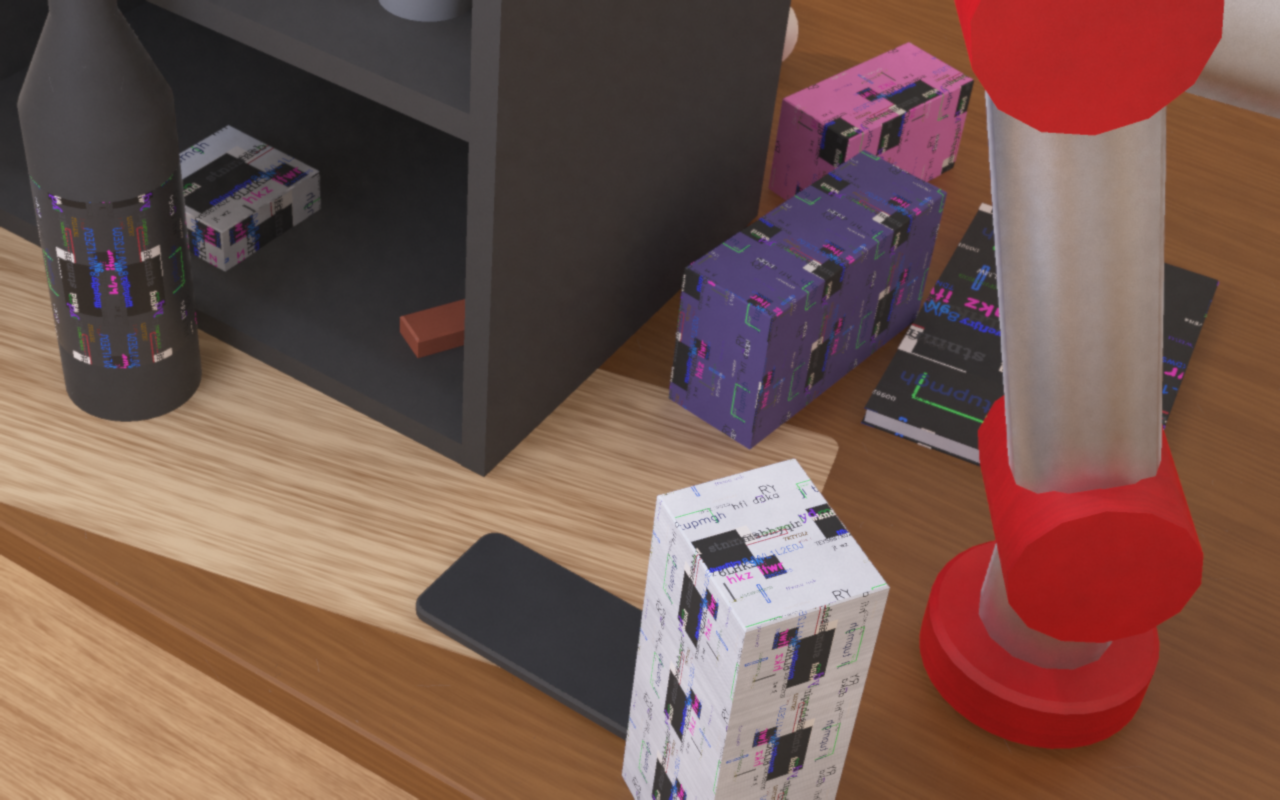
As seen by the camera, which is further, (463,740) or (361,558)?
(361,558)

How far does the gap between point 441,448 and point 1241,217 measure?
602 millimetres

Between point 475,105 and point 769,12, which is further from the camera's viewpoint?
point 769,12

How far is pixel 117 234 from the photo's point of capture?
92.3cm

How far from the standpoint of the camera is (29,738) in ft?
6.361

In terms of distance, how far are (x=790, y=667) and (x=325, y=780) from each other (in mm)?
1316

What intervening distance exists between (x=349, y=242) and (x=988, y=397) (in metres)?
0.401

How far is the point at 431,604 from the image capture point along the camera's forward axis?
91.6 cm

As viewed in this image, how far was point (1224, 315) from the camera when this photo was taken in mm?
1167

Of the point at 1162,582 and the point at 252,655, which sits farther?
the point at 252,655

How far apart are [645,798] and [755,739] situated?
117 mm

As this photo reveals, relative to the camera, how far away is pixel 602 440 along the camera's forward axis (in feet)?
3.375

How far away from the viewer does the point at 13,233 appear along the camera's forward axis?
1.124 meters

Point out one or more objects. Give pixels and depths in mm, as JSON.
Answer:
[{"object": "phone", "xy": [540, 626], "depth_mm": 911}]

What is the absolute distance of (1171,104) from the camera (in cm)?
135.6

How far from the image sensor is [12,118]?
1189 mm

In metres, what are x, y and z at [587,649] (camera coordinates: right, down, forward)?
(-0.026, 0.125, 0.902)

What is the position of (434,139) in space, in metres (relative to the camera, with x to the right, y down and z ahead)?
(-0.138, -0.175, 1.212)
